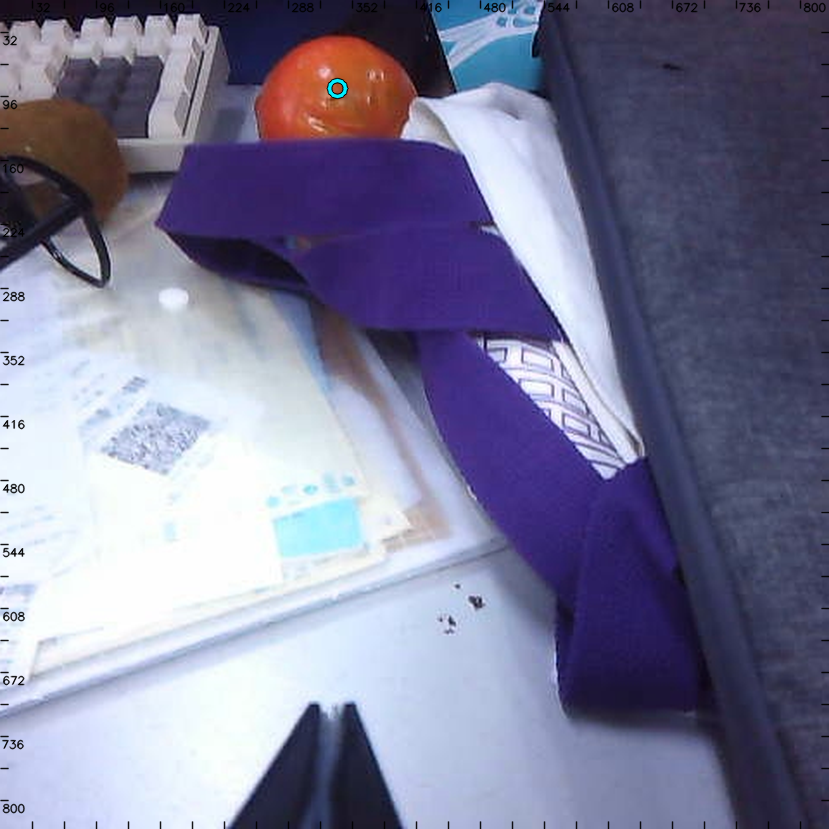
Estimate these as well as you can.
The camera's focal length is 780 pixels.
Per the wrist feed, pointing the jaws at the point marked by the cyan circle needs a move up.
